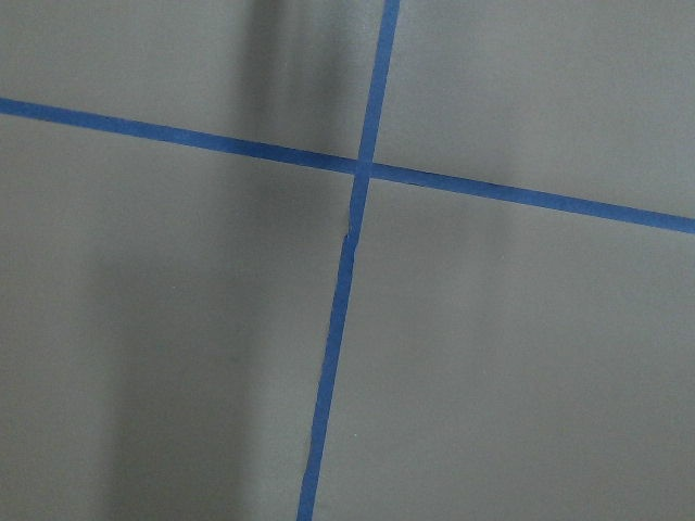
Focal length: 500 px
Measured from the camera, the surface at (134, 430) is 12.9 inches away.
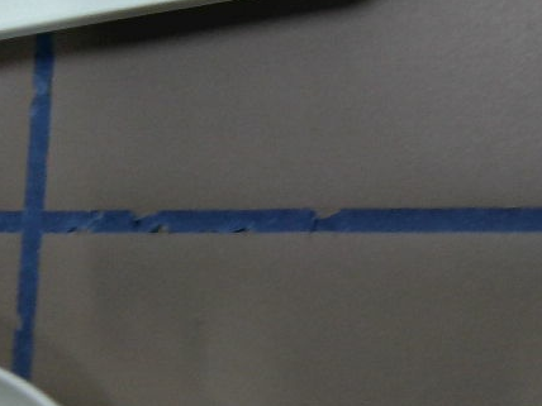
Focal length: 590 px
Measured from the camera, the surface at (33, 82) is 11.3 inches away.
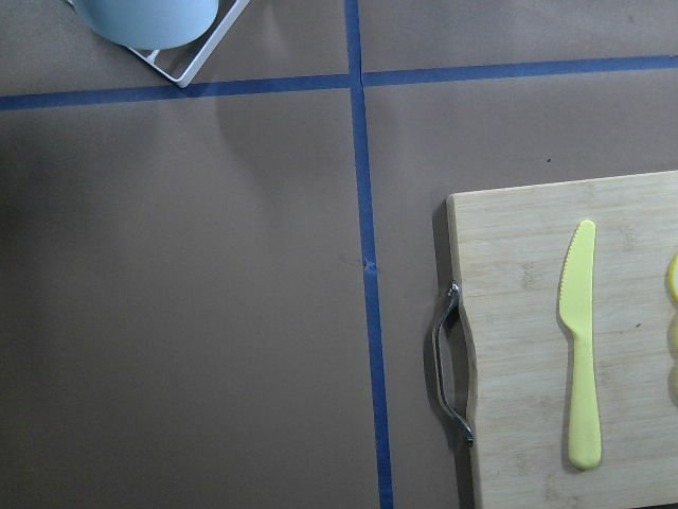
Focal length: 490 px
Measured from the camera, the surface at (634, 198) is 13.5 inches away.
